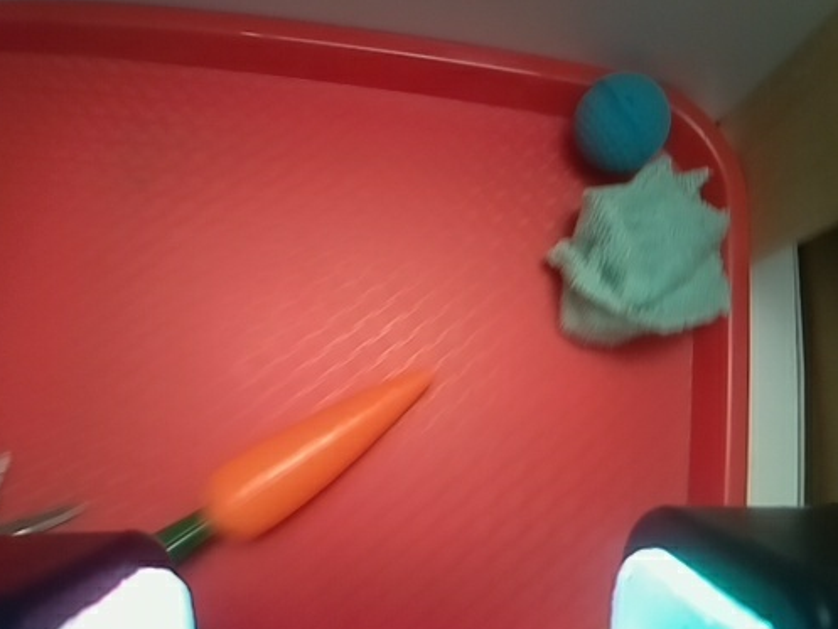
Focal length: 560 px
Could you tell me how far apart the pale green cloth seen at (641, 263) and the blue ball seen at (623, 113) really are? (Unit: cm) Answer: 6.0
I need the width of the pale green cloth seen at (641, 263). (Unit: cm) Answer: 7.4
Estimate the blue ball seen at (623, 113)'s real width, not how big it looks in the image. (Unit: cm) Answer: 3.8
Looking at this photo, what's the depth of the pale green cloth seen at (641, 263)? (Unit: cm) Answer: 21.9
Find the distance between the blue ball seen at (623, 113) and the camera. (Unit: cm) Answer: 21.6
